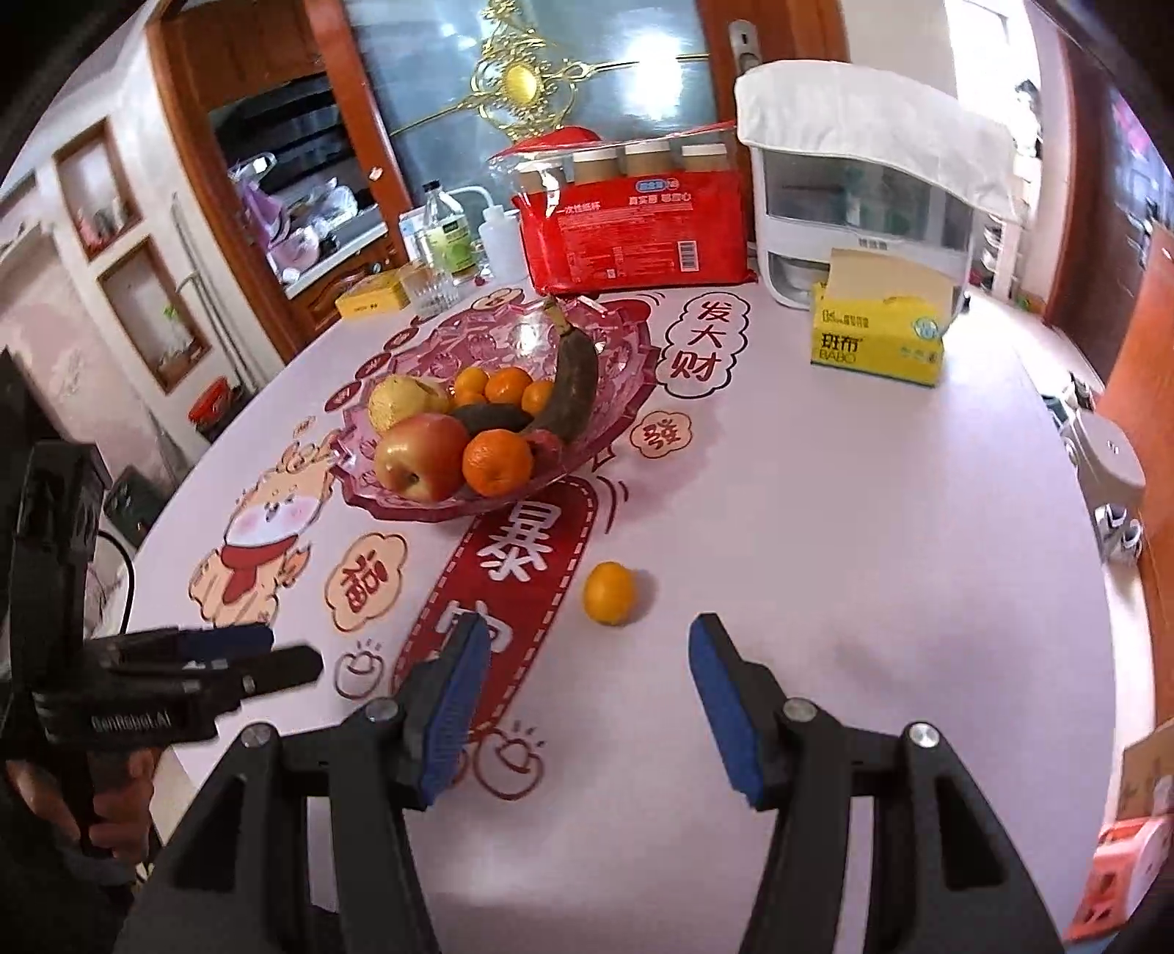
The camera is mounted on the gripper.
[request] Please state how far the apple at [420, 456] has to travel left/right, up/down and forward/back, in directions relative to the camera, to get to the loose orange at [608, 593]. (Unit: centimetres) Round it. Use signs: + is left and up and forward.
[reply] (-12, -8, -2)
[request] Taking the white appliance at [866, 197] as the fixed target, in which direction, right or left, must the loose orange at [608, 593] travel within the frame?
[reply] right
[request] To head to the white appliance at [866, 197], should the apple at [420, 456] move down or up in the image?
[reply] up
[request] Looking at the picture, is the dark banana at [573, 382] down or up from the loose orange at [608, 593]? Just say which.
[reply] up
